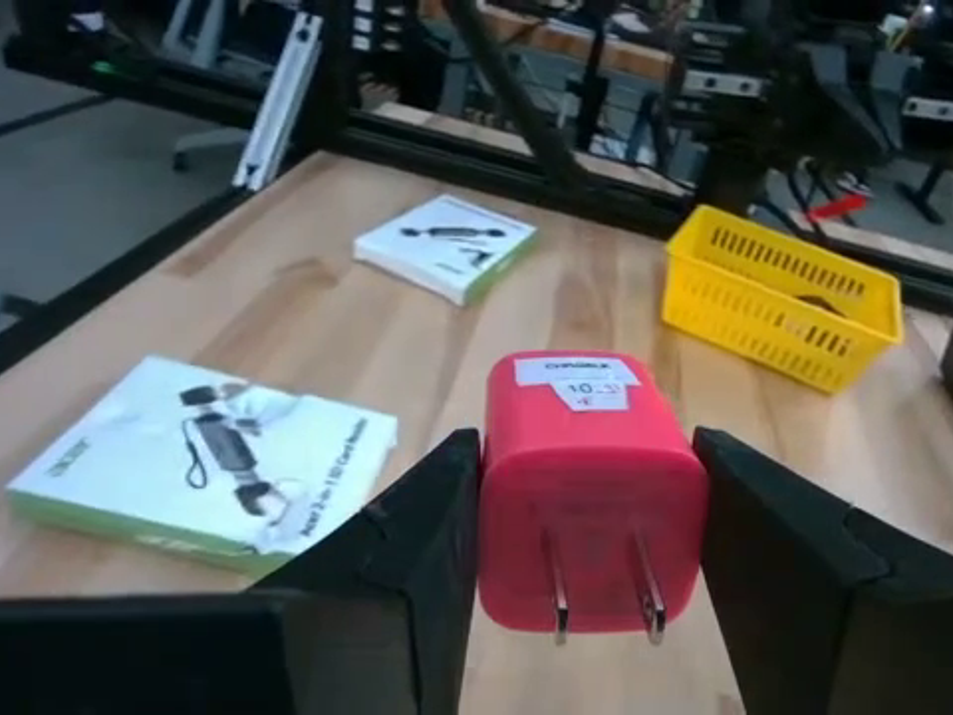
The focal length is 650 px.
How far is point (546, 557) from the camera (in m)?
0.092
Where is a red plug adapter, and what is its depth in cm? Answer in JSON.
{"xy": [594, 477], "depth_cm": 8.9}
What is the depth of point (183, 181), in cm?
222.7
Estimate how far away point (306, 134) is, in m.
0.542
